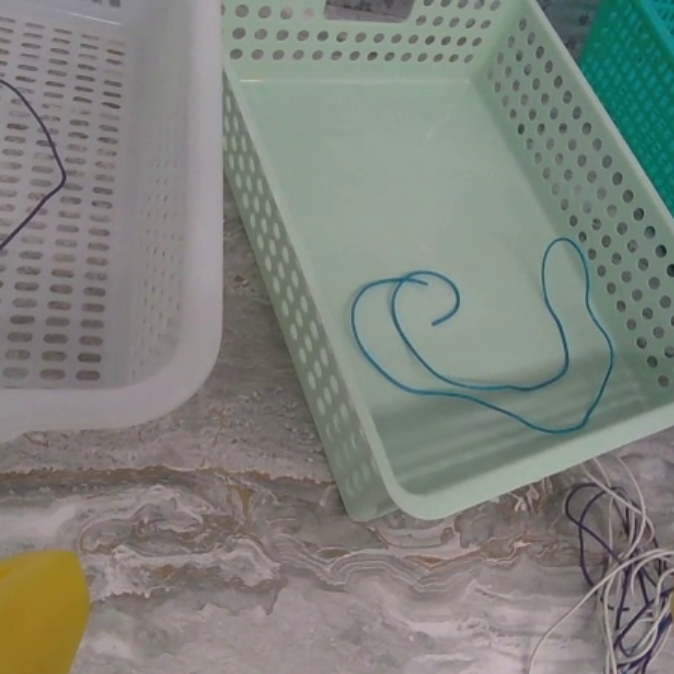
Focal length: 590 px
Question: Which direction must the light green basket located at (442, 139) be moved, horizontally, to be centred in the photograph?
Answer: left

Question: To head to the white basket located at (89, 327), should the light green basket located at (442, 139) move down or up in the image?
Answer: down

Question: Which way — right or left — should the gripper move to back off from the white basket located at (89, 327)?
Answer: right

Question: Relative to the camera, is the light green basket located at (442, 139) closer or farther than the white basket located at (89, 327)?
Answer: farther

